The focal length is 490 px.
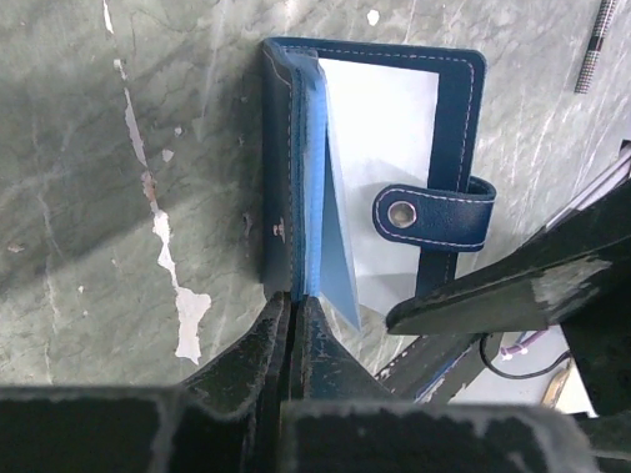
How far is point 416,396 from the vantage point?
387mm

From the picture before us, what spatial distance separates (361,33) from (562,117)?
28.5 centimetres

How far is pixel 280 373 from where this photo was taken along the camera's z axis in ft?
0.28

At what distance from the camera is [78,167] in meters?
0.15

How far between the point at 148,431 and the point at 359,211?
14.1 cm

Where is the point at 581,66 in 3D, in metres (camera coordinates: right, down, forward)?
(0.225, -0.144, 0.412)

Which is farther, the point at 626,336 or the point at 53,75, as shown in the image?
the point at 626,336

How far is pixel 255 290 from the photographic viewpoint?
0.717 feet

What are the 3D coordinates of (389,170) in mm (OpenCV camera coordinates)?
(25, -22, 166)

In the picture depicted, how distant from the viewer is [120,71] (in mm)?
145

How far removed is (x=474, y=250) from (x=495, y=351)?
14.67 inches

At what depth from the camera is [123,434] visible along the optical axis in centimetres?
3.2

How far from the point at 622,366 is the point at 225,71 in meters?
0.17

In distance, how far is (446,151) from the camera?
162 mm

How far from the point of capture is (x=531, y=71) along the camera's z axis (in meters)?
0.34

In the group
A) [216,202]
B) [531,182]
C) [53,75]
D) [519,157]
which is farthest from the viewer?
[531,182]

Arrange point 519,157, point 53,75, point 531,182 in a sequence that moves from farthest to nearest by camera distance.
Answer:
point 531,182 → point 519,157 → point 53,75

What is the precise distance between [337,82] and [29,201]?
10.0 centimetres

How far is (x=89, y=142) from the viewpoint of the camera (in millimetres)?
146

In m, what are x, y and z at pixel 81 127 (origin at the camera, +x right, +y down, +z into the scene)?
(-0.068, -0.032, 0.143)

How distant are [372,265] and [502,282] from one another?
0.156 feet
